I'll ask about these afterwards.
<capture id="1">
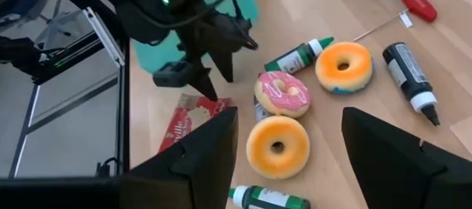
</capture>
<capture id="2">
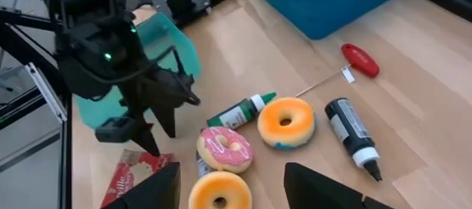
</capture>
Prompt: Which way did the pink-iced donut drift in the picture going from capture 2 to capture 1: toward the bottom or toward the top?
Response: Toward the top

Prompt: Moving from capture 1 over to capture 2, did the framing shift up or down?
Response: Up

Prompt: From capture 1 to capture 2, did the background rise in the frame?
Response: No

